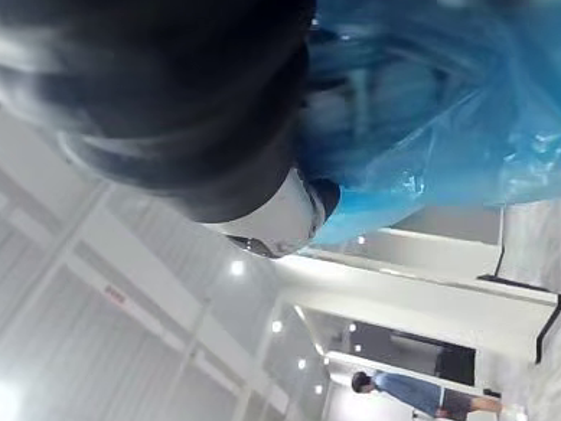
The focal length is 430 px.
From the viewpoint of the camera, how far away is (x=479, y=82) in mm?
74

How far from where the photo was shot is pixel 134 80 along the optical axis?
0.049 meters

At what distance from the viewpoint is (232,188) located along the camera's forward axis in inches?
2.72

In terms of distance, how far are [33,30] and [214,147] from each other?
0.023 metres

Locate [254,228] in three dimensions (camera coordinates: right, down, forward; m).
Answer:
(-0.005, 0.003, 0.089)

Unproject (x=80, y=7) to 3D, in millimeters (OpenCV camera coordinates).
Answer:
(-19, -20, 44)

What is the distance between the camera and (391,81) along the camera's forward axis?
0.078 meters

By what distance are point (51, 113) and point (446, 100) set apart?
0.063 meters

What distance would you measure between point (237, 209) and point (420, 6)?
1.80 inches

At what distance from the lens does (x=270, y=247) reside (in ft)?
0.322

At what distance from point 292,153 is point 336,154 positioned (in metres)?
0.022

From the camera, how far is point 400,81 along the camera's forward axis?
0.078 metres

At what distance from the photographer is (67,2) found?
43 millimetres

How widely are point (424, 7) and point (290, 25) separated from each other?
0.029 metres

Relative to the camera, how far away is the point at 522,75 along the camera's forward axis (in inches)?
2.86

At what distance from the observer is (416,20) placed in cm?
7.0

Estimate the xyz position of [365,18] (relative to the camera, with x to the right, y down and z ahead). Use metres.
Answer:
(0.014, -0.033, 0.071)
